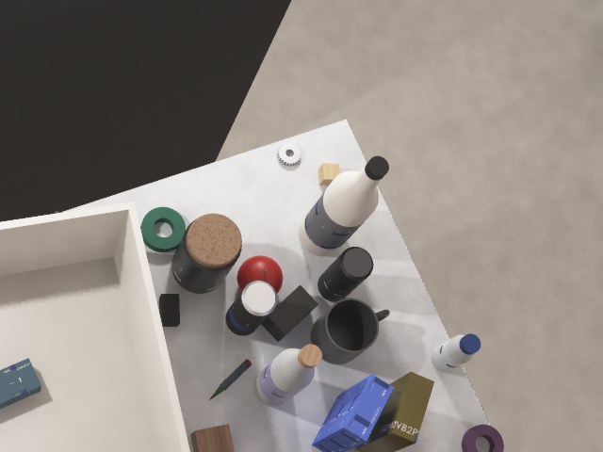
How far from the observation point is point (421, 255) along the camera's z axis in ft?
9.436

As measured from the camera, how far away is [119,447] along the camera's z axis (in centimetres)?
159.7

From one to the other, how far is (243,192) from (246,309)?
26.5cm

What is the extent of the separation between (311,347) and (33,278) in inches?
17.94

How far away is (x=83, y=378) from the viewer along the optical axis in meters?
1.617

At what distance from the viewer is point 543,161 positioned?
3065mm

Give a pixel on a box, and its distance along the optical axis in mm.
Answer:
(400, 415), 1539 mm

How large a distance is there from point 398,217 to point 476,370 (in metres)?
0.445

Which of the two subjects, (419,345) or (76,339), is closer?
(76,339)

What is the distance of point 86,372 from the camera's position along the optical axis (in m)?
1.620

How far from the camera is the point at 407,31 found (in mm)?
3091

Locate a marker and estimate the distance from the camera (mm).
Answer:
(233, 378), 1664 mm

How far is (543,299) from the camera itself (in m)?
2.924

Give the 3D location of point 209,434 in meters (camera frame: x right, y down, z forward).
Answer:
(-0.134, 0.304, 1.598)

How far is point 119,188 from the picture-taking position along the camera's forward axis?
2525 millimetres

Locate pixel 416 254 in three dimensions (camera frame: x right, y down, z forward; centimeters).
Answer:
(30.2, 7.5, 287.4)

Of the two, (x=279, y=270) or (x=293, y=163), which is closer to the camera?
(x=279, y=270)

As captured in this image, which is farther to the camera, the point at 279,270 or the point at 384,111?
the point at 384,111

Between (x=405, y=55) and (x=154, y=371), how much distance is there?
1774 mm
